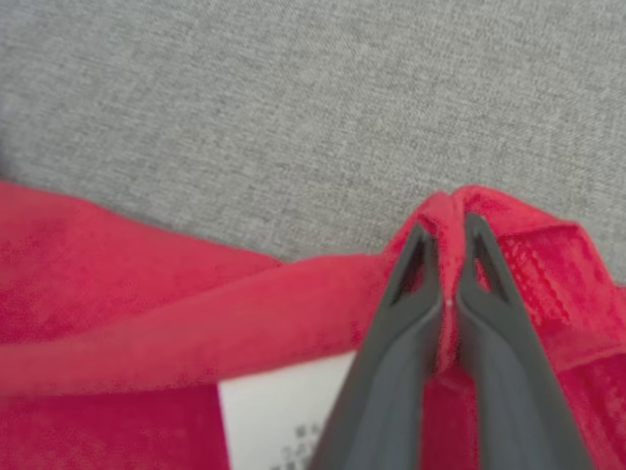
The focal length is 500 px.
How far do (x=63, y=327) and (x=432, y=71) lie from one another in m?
0.101

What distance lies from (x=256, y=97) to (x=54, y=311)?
66 mm

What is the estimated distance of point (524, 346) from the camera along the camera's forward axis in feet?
0.214

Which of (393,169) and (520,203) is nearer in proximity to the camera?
(520,203)

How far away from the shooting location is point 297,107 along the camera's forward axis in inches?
5.24

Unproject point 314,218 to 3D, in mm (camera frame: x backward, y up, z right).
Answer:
(-124, 4, 1)

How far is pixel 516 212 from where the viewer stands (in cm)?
10.0

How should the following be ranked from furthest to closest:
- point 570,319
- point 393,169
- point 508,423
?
point 393,169
point 570,319
point 508,423

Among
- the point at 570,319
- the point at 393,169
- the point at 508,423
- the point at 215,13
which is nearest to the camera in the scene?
the point at 508,423

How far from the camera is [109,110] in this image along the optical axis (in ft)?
0.471

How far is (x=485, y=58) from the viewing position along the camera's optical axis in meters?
0.127

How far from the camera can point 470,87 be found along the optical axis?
126mm

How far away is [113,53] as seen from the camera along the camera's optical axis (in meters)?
0.149

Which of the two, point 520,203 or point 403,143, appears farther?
point 403,143

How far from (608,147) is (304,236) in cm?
8.0

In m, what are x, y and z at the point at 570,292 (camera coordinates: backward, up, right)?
(-0.096, -0.012, 0.052)

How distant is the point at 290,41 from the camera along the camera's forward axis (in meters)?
0.139

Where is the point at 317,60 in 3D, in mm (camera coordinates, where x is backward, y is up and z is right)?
(-136, 47, 1)

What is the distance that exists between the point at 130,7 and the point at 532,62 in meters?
0.115

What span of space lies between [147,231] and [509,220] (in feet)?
0.253

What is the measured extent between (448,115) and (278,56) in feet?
0.162

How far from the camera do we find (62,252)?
0.378ft

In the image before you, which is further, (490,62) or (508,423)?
(490,62)
